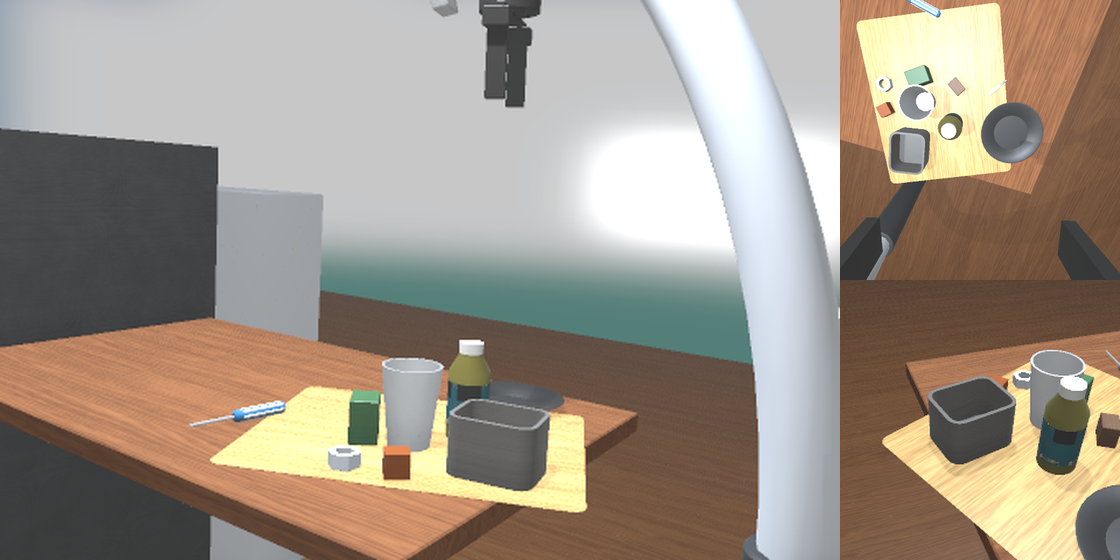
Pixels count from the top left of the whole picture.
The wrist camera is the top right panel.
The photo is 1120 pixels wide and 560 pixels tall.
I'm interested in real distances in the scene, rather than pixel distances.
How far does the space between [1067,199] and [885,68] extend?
1370 millimetres

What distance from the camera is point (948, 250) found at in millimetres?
1451

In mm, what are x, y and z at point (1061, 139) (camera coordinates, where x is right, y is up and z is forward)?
(510, 0, 1325)

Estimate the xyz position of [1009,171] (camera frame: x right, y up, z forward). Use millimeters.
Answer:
(79, -86, 555)

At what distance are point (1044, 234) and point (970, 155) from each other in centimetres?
122.3

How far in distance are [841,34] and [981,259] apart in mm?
1558

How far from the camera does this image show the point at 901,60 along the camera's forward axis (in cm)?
47.8

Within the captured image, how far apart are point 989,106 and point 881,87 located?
0.263 meters

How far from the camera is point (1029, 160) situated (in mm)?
552

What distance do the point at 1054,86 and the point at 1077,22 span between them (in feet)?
0.475

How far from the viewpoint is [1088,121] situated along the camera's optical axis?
1.310 meters

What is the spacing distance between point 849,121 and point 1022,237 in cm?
137.4

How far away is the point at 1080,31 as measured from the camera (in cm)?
49.3

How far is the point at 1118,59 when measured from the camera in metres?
1.243

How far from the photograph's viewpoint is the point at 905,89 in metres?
0.402

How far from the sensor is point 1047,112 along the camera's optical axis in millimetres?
528

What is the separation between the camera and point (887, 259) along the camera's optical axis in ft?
4.718

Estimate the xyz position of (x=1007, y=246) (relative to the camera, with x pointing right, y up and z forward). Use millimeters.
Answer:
(194, -770, 1471)
